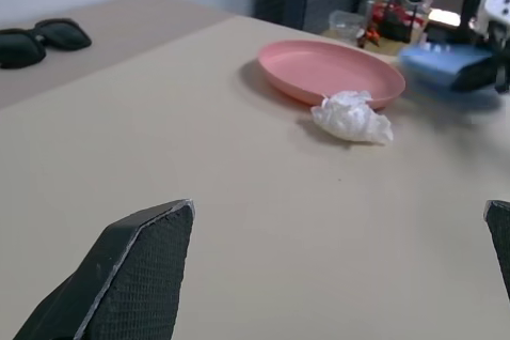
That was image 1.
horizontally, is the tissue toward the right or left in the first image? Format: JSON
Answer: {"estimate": "right"}
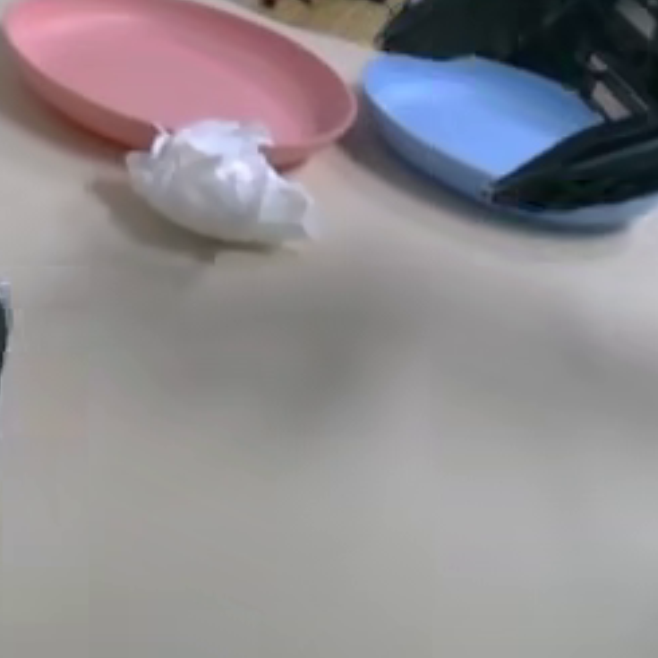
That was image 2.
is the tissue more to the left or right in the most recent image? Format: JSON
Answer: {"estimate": "left"}
